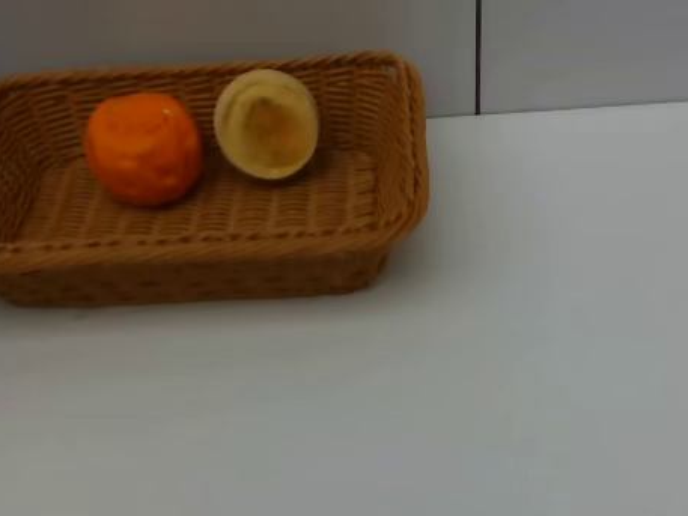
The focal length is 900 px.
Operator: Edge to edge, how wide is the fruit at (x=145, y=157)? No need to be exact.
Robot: 3in
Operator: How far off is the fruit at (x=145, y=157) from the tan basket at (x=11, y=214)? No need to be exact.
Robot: 4in
